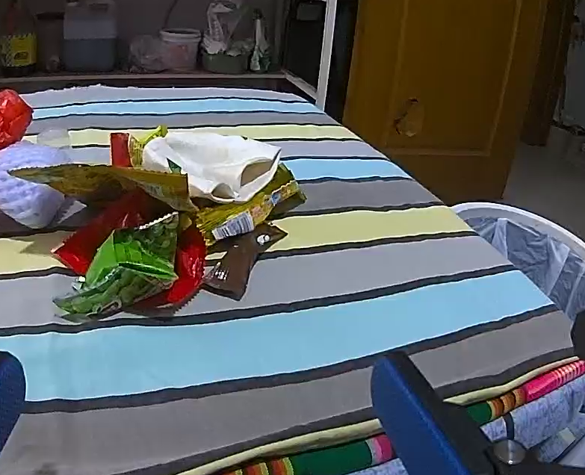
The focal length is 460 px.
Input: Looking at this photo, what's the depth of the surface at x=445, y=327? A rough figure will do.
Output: 27 centimetres or so.
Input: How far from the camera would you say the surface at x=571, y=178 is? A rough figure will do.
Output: It's 233 centimetres away.
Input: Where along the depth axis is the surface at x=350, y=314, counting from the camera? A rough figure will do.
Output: Roughly 27 centimetres from the viewpoint.
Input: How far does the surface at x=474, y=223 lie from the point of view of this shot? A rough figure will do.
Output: Its depth is about 54 centimetres.
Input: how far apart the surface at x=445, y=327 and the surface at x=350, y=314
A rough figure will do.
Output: I get 6 centimetres.
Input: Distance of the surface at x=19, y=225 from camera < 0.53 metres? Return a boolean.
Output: true
